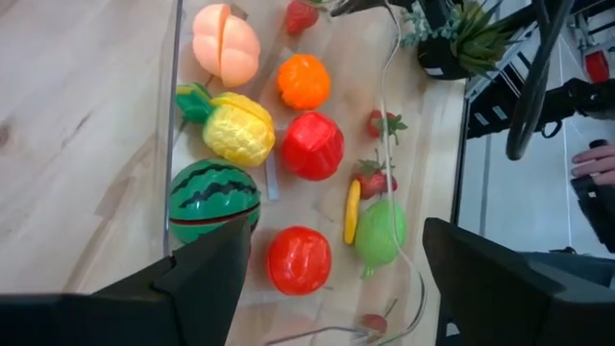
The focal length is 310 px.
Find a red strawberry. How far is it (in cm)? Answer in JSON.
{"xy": [304, 20], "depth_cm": 31.3}
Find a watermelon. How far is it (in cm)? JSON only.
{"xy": [214, 190], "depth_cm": 19.3}
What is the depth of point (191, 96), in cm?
22.4
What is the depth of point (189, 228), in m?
0.191
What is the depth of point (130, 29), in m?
0.231
